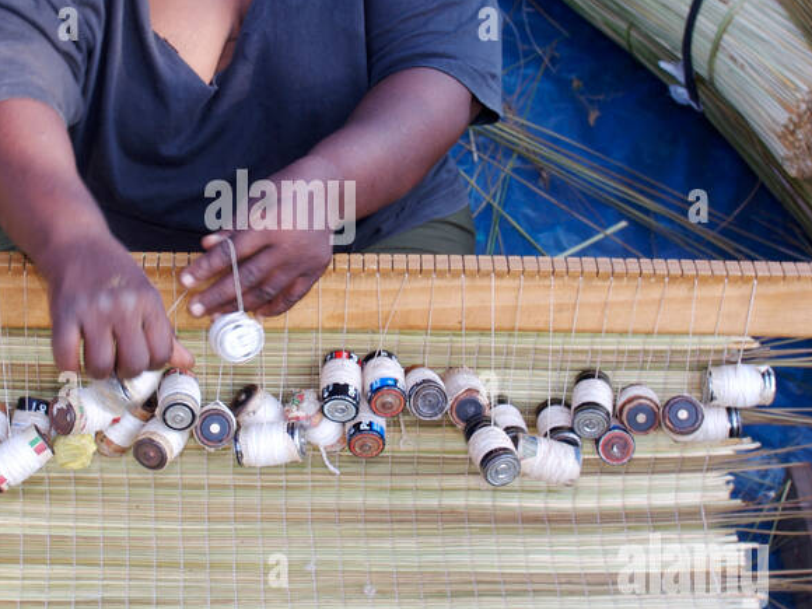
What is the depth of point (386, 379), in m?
1.92
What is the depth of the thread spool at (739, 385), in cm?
196.1
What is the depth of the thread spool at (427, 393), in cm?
192.8
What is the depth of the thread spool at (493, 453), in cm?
192.3
